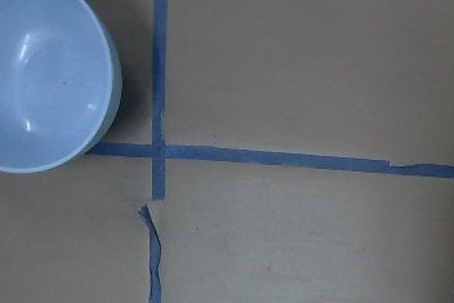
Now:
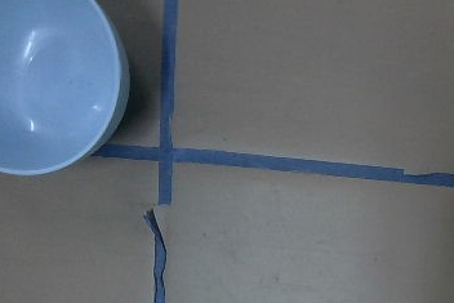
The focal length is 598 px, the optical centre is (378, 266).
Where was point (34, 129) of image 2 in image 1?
[30, 129]
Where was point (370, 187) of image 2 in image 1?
[357, 179]
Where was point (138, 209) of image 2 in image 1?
[133, 205]
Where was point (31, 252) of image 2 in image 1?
[30, 248]
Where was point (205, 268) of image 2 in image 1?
[199, 261]
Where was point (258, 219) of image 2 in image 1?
[249, 212]
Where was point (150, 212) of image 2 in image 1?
[144, 207]
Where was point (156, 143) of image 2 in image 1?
[149, 141]
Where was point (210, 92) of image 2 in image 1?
[201, 89]
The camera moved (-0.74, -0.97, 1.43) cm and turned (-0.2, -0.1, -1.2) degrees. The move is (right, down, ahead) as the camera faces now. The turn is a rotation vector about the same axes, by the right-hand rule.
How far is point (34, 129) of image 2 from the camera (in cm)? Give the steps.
In image 1: (30, 129)
Lens distortion: small
With the camera's turn undone = (30, 129) rotated by (0.2, 0.1, 1.2) degrees = (34, 120)
Parallax in y = 120 - 129 = -9 px, too small to triangulate
Depth ≈ 42.6 cm
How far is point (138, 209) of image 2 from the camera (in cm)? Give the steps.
In image 1: (133, 205)
Lens distortion: small
With the camera's turn undone = (133, 205) rotated by (0.2, 0.1, 1.2) degrees = (135, 198)
Parallax in y = 198 - 209 = -11 px
Pixels from centre = 198 - 266 = -68 px
Depth = (focal length · move down - pixels from centre · move ahead) / parallax = (598 · (-0.97) - (-68) · 1.43) / (-11) = (-580.06 - (-97.24)) / (-11) = -482.82 / (-11) = 43.9 cm
